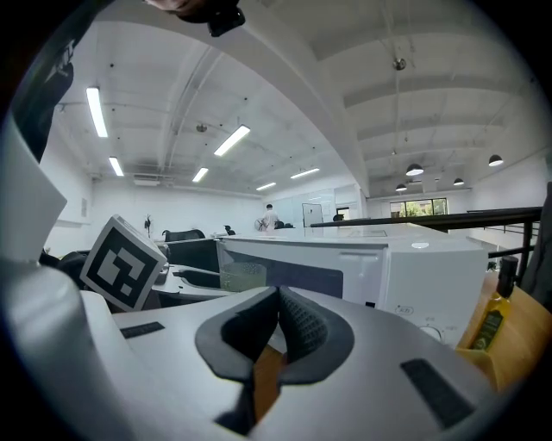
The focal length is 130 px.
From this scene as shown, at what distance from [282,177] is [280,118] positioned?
4.078 meters

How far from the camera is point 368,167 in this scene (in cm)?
550.3

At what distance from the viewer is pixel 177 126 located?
2443 millimetres

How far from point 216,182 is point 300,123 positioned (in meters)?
4.674

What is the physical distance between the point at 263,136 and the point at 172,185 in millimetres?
4287

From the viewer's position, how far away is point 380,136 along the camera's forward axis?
3.364 meters

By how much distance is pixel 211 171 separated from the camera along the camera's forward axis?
18.891 feet

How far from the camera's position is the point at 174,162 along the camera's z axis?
4.194 meters

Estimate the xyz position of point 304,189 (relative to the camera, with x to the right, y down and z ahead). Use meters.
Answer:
(1.343, -1.669, 6.650)

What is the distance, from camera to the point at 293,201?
701.0 cm

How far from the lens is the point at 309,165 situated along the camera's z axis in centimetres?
588.7

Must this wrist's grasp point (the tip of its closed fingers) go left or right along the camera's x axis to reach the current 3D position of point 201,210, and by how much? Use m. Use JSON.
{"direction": "left", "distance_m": 3.665}

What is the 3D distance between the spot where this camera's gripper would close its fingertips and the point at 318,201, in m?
6.624

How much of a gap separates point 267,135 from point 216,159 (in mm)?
2437

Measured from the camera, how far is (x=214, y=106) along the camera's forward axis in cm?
229.1

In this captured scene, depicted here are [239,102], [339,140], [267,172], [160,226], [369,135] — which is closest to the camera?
[339,140]

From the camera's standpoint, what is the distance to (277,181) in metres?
7.321

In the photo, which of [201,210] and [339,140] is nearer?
[339,140]

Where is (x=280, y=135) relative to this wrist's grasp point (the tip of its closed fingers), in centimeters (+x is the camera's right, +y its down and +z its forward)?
(8.6, -288.9, 377.5)

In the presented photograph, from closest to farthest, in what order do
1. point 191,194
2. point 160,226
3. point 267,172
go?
point 160,226
point 191,194
point 267,172

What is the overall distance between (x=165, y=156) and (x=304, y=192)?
6.162 metres

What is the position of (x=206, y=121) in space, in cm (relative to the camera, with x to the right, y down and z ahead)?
(-191.4, -264.7, 272.5)

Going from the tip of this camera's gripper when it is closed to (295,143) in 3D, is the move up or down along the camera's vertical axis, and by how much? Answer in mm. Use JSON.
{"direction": "up", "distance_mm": 2918}

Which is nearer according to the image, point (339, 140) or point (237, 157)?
point (339, 140)

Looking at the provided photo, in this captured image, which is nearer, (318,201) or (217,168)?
(217,168)

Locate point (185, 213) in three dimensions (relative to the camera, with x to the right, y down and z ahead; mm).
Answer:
(-4231, -350, 5178)

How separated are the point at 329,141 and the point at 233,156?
13.797ft
